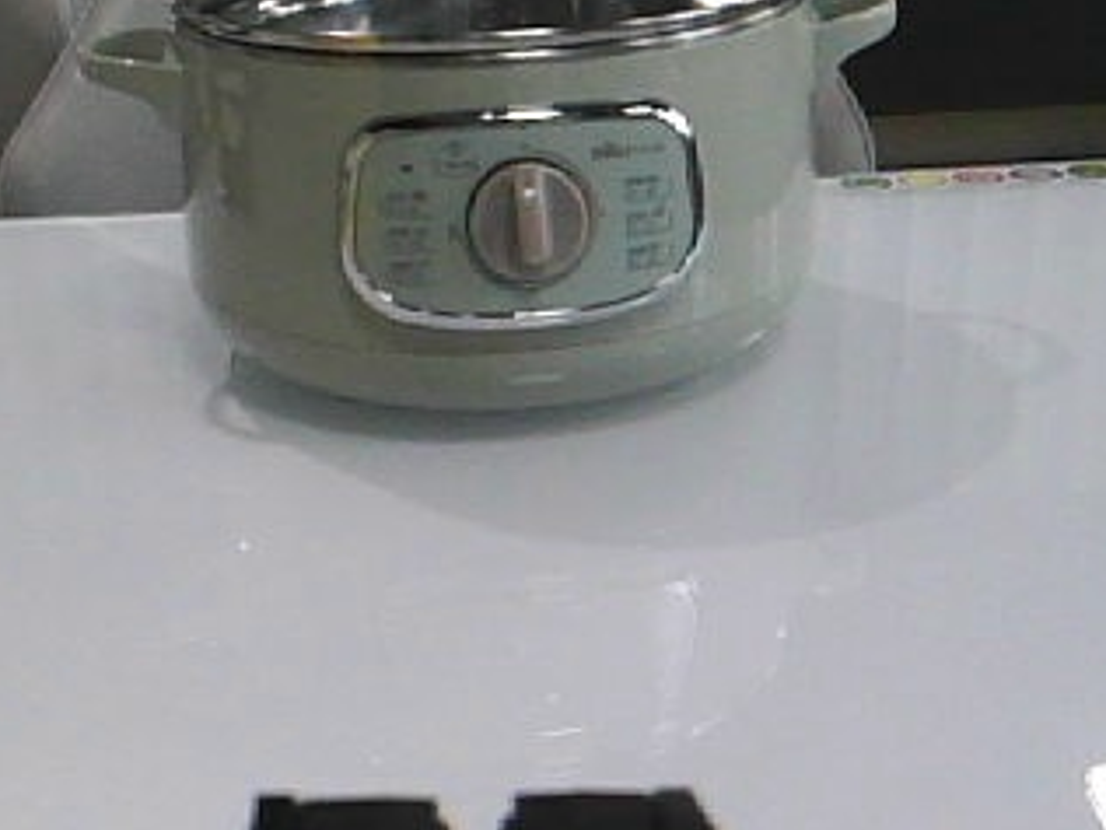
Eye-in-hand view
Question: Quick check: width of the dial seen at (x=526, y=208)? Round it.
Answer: about 0.04 m

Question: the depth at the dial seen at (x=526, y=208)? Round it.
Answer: about 0.56 m

